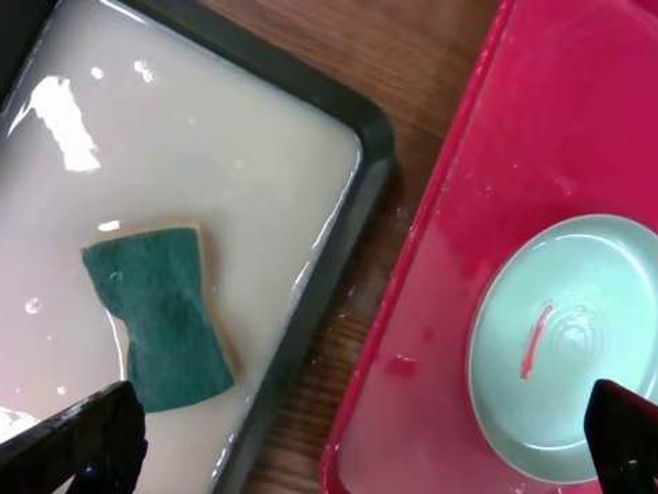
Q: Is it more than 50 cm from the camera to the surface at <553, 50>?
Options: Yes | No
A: No
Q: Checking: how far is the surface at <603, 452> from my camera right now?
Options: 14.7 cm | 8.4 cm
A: 8.4 cm
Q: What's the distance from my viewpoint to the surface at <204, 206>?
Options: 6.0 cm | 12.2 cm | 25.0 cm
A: 25.0 cm
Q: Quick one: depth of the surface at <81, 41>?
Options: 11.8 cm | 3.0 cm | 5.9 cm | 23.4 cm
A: 23.4 cm
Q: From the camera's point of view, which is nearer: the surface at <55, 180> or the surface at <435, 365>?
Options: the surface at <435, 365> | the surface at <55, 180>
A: the surface at <55, 180>
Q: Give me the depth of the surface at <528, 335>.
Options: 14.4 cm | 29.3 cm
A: 29.3 cm
